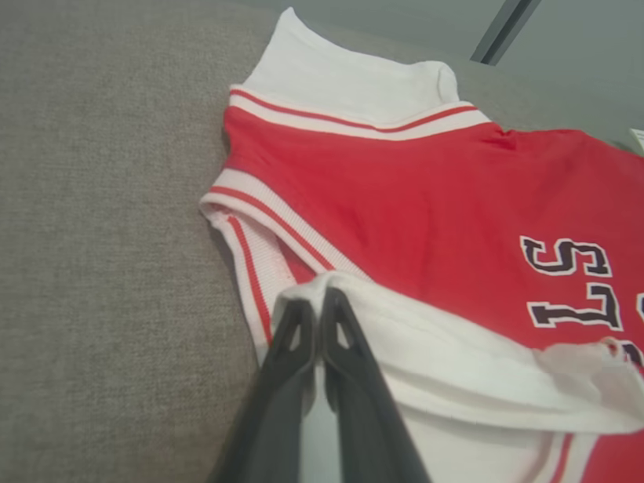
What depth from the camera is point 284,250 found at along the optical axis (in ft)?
0.47

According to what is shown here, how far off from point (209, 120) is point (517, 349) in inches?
6.50

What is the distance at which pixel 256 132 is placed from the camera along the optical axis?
0.17 metres

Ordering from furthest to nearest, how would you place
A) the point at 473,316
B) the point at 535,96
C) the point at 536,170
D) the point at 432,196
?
the point at 535,96 > the point at 536,170 > the point at 432,196 > the point at 473,316

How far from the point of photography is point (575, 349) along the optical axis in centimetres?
14.1

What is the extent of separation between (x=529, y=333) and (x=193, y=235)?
0.14 metres

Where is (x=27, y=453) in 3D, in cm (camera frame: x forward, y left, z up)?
(9.1, 7.5, -5.4)

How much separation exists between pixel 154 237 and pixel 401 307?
90 millimetres

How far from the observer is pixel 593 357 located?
0.447 feet

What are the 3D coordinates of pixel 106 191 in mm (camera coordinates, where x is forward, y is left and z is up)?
(143, 80, 18)

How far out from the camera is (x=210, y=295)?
131 millimetres

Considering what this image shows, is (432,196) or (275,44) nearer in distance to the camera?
(432,196)

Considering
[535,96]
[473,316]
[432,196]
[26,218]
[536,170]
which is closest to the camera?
[26,218]

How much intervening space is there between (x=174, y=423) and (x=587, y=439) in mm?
140

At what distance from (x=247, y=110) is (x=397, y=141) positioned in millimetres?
78

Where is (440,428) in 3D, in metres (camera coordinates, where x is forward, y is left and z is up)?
(0.119, -0.039, -0.061)

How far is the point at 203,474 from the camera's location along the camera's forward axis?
0.10m

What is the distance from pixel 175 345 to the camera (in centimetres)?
11.8

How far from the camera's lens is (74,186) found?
0.14 meters

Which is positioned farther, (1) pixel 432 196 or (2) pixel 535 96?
(2) pixel 535 96

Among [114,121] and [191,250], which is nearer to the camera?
[191,250]

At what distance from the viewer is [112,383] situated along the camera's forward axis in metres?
0.11

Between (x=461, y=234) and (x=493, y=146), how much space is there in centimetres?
8.2
